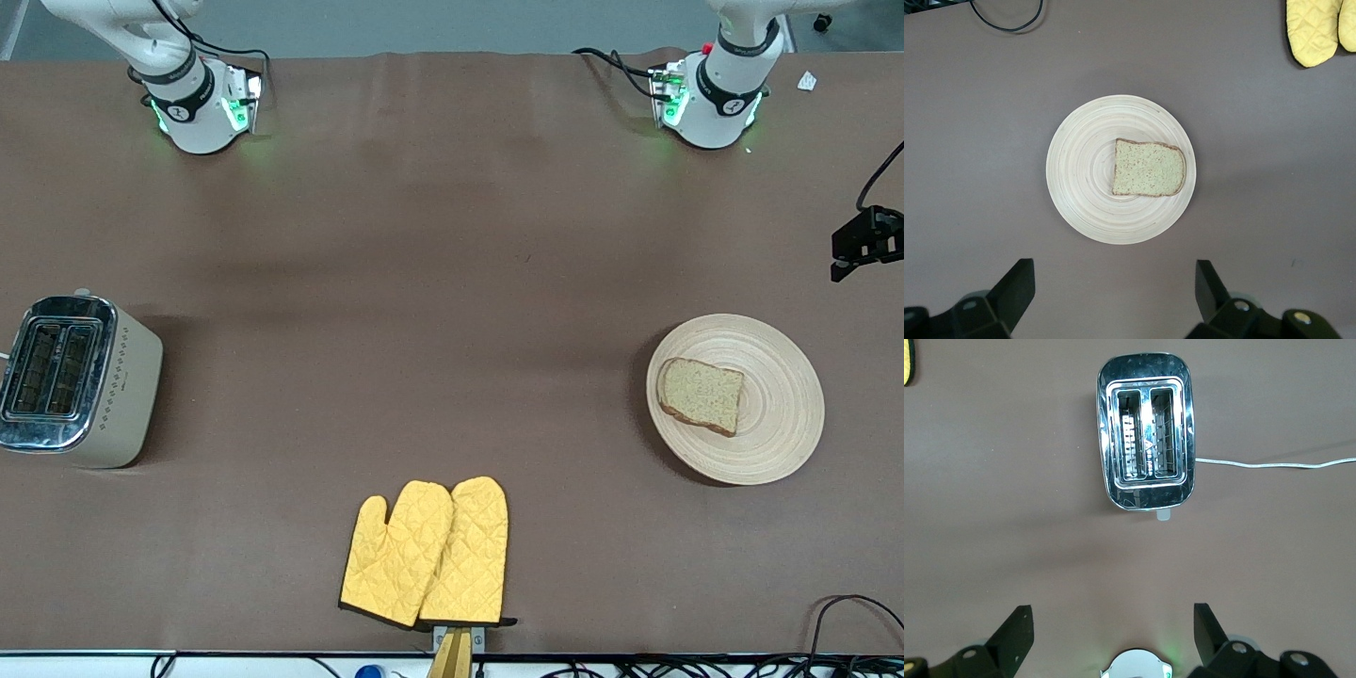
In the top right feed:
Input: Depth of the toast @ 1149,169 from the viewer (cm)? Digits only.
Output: 55.2
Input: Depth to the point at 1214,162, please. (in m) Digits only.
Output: 0.593
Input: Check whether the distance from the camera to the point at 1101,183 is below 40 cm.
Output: no
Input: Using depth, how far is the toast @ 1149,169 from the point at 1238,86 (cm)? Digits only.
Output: 26.1
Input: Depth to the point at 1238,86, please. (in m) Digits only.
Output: 0.577
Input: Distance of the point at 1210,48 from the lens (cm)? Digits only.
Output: 56.9
